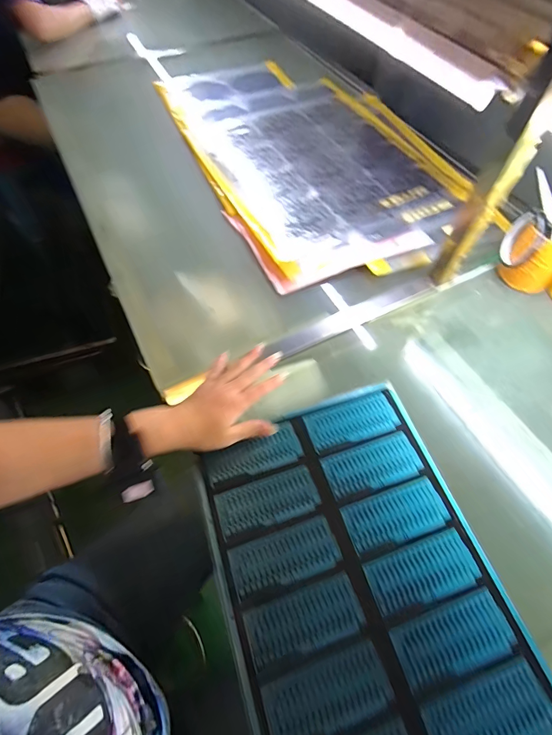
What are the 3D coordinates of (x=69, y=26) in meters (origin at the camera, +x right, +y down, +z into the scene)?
(-0.619, -1.023, 1.089)

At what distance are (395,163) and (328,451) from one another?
0.68 m

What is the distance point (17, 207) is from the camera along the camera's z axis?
4.576ft

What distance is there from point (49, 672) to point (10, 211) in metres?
1.69

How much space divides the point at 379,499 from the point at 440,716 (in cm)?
20.3

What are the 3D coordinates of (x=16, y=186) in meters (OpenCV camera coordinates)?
(-0.963, -0.674, 1.348)

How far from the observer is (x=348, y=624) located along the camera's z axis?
38.6cm

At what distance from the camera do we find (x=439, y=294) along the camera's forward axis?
0.62m

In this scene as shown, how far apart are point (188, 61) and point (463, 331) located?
3.616ft

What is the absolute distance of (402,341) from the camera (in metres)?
0.57

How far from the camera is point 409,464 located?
47.4cm

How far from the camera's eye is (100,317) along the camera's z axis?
1587 mm

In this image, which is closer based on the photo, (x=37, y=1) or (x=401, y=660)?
(x=401, y=660)

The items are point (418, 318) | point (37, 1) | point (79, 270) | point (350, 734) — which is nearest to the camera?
point (350, 734)

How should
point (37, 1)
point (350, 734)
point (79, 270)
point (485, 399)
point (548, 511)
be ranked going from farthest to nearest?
point (79, 270), point (37, 1), point (485, 399), point (548, 511), point (350, 734)

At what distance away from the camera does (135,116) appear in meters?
0.99

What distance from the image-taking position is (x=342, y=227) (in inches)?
26.56

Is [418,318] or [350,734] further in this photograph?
[418,318]

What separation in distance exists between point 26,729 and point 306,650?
0.912ft

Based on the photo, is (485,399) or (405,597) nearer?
(405,597)

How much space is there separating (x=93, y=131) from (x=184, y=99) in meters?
0.29

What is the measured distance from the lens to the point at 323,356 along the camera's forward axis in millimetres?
564

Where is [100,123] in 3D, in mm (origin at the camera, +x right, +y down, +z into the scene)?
(-500, -696, 1033)
